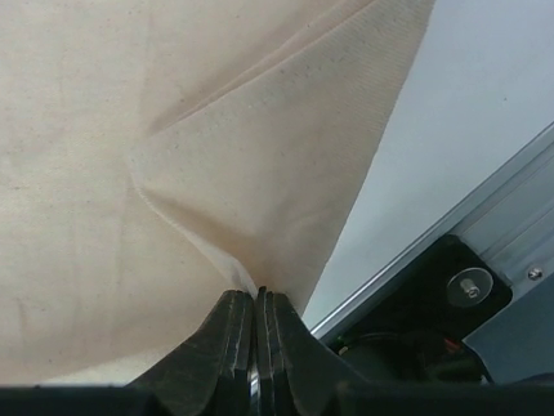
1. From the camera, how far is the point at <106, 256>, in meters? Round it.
About 0.28 m.
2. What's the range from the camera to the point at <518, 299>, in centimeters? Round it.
Around 33 cm.
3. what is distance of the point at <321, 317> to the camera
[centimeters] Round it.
Approximately 32 cm.
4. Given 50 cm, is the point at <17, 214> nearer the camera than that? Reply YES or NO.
YES
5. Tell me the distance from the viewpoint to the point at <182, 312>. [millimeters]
Somewhere near 299 mm.
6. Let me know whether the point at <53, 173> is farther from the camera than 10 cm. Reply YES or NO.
YES
